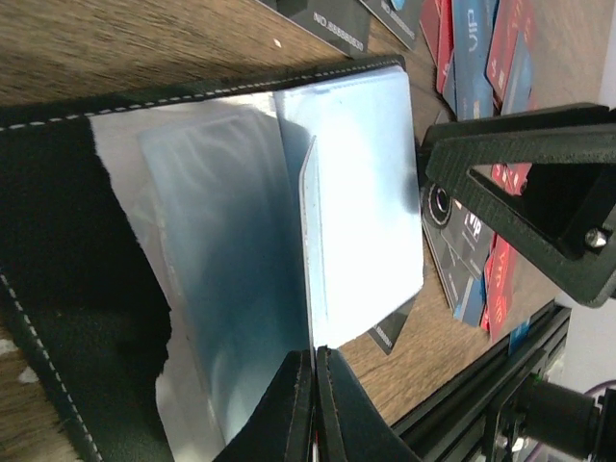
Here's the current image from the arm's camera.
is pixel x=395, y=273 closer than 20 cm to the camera yep
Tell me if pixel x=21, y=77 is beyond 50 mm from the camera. yep
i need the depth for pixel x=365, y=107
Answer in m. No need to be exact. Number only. 0.13
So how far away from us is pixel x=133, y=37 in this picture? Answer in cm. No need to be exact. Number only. 8
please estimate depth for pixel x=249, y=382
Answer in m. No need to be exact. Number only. 0.12
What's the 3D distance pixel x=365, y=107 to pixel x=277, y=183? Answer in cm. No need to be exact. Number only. 5
